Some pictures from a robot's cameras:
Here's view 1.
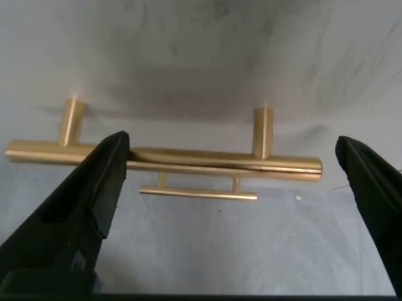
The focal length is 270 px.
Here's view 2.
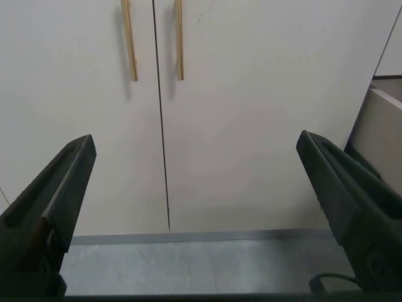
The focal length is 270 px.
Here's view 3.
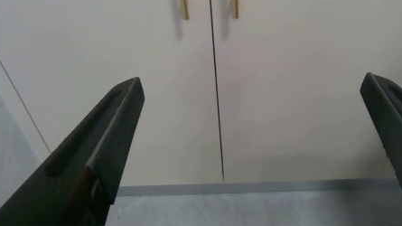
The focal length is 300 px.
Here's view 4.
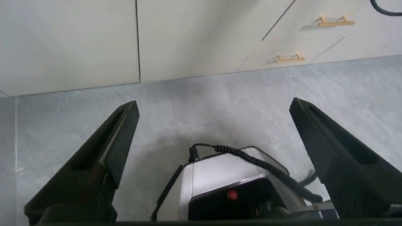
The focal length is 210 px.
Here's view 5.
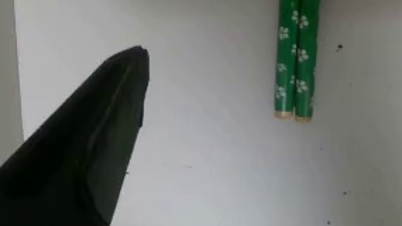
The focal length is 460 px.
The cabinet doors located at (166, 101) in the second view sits 531 mm from the camera.
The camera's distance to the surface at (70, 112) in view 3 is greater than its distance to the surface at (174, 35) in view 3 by 130 mm.
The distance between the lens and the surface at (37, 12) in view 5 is 174 mm.
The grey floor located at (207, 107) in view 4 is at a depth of 928 mm.
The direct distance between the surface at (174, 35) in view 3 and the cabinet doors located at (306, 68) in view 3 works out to 257 mm.
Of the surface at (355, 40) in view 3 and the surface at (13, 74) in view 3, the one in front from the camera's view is the surface at (355, 40) in view 3.
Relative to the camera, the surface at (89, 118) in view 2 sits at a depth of 536 mm.
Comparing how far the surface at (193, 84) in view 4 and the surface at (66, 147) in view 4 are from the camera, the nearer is the surface at (66, 147) in view 4.
